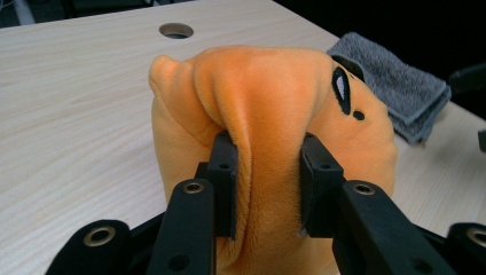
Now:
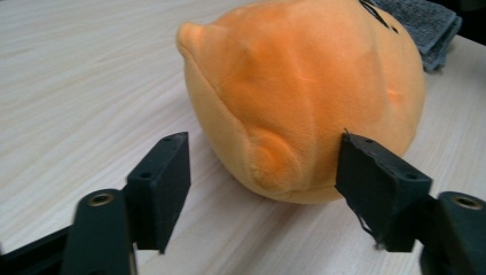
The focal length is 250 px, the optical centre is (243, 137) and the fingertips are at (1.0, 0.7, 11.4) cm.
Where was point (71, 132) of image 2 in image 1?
[20, 181]
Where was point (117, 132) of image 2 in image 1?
[67, 185]
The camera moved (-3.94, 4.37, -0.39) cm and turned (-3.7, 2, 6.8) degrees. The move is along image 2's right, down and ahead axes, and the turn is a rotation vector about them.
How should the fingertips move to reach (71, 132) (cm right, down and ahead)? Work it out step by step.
Match in image 1: (20, 181)
Lens distortion: small
Without the rotation = (20, 181) rotated by (3.7, -2, -6.8) degrees = (13, 193)
Shift in y = 193 − 132 = 61 px
Pixels from centre = 193 − 137 = 56 px
Depth = (focal length × move down − pixels from centre × move ahead) ÷ shift = (250 × 4.37 − 56 × (-0.39)) ÷ 61 = (1092.5 − (-21.84)) ÷ 61 = 1114.34 ÷ 61 = 18.3 cm
Right of the camera = (x − centre x) × depth ÷ focal length = (71 − 243) × 18.3 ÷ 250 = -12.6 cm
Down from the camera = (y − centre y) × depth ÷ focal length = (132 − 137) × 18.3 ÷ 250 = -0.4 cm
Offset = (right, down, depth) − fingertips = (-12.6, -0.4, 18.3) − (1.0, 0.7, 11.4) = (-13.6, -1.1, 6.9) cm
Between the fingers? no
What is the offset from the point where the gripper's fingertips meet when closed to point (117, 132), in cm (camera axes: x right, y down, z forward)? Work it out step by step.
Match in image 1: (67, 185)
Lens distortion: small
Without the rotation = (67, 185) rotated by (3.7, -2, -6.8) degrees = (62, 191)
Shift in y = 191 − 132 = 59 px
Pixels from centre = 191 − 137 = 54 px
Depth = (focal length × move down − pixels from centre × move ahead) ÷ shift = (250 × 4.37 − 54 × (-0.39)) ÷ 59 = (1092.5 − (-21.06)) ÷ 59 = 1113.56 ÷ 59 = 18.9 cm
Right of the camera = (x − centre x) × depth ÷ focal length = (117 − 243) × 18.9 ÷ 250 = -9.5 cm
Down from the camera = (y − centre y) × depth ÷ focal length = (132 − 137) × 18.9 ÷ 250 = -0.4 cm
Offset = (right, down, depth) − fingertips = (-9.5, -0.4, 18.9) − (1.0, 0.7, 11.4) = (-10.5, -1.1, 7.5) cm
Between the fingers? no
